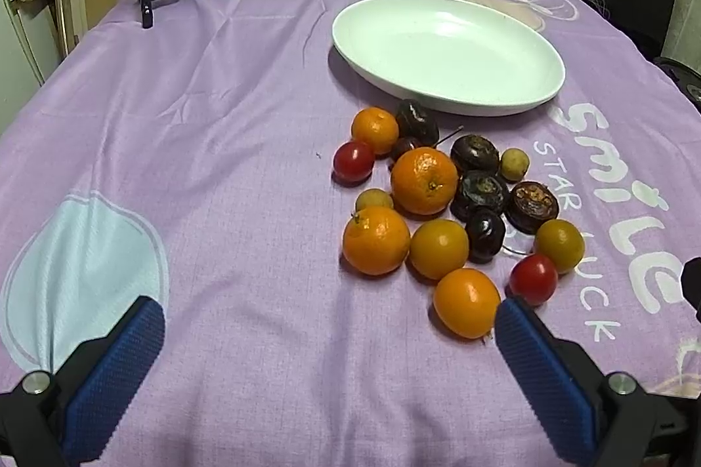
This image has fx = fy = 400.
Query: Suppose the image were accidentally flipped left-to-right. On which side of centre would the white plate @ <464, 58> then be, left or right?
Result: left
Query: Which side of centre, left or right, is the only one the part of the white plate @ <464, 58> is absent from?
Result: left
